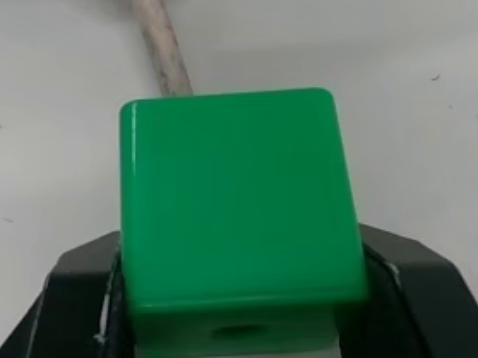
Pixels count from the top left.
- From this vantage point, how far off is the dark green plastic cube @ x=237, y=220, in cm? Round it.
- That's 8 centimeters.
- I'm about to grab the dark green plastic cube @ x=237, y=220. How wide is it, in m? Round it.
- That'd be about 0.03 meters.
